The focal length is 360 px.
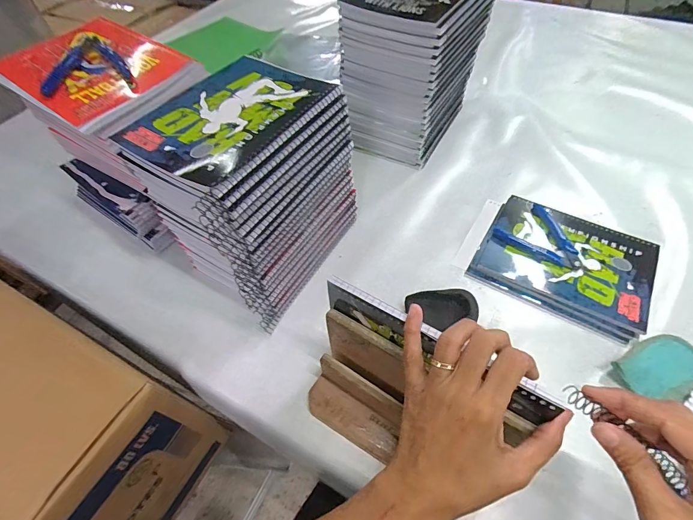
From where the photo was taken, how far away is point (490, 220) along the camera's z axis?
53.3 centimetres

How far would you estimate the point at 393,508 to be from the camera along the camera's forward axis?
25.4cm

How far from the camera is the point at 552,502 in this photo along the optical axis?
341mm

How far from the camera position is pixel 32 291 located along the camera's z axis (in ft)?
3.76

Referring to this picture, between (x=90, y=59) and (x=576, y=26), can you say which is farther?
(x=576, y=26)

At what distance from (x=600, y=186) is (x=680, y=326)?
227 millimetres

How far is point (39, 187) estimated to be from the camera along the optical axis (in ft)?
2.32

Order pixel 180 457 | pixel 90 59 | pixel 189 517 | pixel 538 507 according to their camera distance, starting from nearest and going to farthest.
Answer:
pixel 538 507, pixel 90 59, pixel 180 457, pixel 189 517

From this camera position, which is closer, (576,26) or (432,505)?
(432,505)

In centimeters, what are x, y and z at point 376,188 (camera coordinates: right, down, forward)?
(4.9, -11.4, 58.2)

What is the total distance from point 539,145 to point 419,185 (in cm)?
22.3

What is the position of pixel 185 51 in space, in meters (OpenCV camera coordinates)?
(-0.353, -0.458, 0.795)

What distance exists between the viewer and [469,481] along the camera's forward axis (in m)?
0.24

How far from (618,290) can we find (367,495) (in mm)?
390

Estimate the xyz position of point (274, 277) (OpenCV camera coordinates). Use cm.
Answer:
(-8.5, 2.0, 42.4)

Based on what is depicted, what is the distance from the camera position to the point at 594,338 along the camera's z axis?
42.6 centimetres

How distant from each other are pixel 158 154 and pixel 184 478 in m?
0.45

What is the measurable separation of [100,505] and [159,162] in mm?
357

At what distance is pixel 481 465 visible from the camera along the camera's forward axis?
246 millimetres

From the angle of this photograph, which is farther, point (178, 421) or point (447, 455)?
point (178, 421)

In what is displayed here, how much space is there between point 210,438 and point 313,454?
8.95 inches

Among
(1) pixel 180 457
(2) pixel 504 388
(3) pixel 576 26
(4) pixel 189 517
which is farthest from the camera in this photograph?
(4) pixel 189 517

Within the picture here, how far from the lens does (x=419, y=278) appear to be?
0.49 meters
